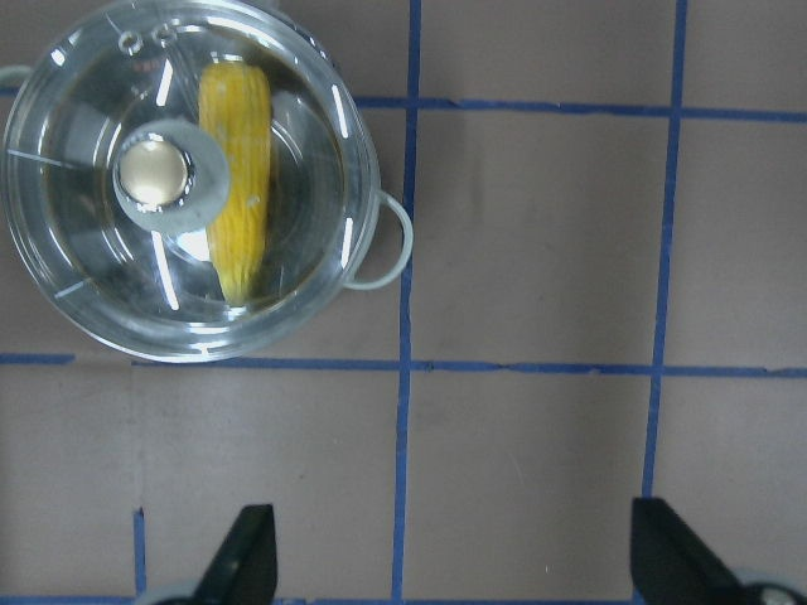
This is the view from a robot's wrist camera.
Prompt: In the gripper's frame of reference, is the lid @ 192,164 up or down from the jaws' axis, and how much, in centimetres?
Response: up 11.6 cm

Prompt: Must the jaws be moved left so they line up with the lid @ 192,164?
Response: yes

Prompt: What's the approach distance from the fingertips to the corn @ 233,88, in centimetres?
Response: about 27.9 cm

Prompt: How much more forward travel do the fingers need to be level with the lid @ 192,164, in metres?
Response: about 0.187 m

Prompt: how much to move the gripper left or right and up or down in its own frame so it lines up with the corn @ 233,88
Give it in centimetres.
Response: left 13.5 cm, up 18.0 cm

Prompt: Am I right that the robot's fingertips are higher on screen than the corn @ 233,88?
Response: no

